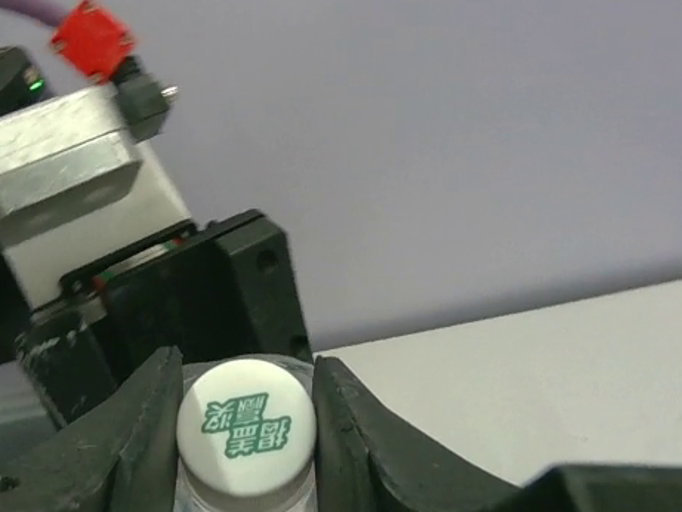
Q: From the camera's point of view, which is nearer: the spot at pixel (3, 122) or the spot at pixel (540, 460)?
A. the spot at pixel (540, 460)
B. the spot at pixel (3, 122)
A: B. the spot at pixel (3, 122)
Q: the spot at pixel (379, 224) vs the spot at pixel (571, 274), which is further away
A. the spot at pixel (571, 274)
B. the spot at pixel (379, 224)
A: A. the spot at pixel (571, 274)
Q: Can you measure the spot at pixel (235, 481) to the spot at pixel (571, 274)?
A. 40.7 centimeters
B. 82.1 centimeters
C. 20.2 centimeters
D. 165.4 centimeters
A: B. 82.1 centimeters
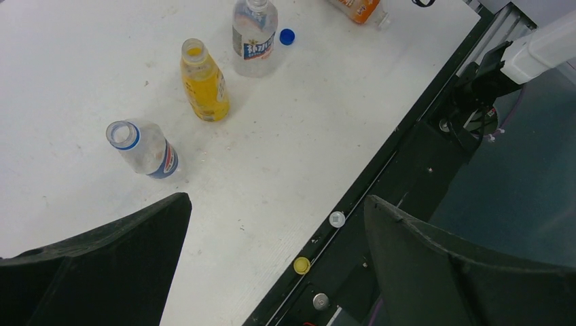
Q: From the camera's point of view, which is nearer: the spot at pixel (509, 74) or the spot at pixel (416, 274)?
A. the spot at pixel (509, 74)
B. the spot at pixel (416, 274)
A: B. the spot at pixel (416, 274)
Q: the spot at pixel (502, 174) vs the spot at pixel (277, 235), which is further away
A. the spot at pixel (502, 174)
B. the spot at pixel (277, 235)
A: A. the spot at pixel (502, 174)
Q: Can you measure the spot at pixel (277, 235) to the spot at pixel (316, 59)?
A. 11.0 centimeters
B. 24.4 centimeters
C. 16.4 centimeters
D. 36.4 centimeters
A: D. 36.4 centimeters
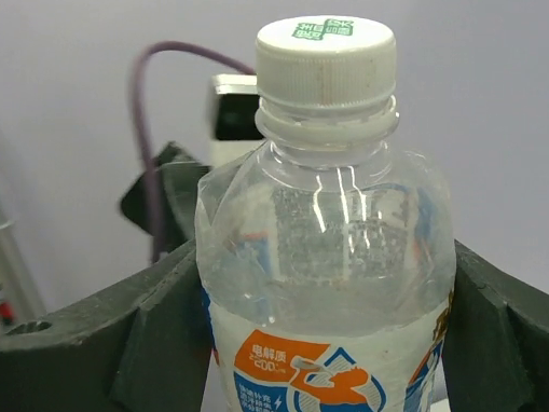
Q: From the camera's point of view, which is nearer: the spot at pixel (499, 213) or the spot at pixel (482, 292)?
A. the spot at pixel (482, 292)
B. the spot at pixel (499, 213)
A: A. the spot at pixel (482, 292)
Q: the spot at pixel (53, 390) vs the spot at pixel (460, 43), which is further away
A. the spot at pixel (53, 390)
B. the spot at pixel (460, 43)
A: B. the spot at pixel (460, 43)
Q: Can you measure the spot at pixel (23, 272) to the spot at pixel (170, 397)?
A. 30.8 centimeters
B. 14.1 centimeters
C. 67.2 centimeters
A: C. 67.2 centimeters
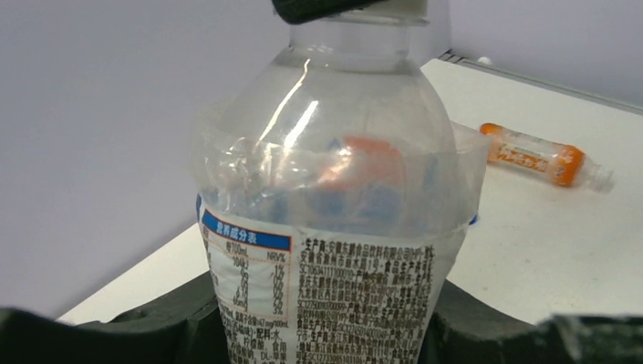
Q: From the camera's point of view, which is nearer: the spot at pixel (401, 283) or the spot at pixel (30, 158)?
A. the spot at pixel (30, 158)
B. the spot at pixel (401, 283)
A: B. the spot at pixel (401, 283)
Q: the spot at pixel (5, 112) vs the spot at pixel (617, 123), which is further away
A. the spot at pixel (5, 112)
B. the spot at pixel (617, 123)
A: B. the spot at pixel (617, 123)
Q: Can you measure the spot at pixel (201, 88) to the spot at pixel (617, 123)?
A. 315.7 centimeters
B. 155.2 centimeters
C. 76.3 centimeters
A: C. 76.3 centimeters
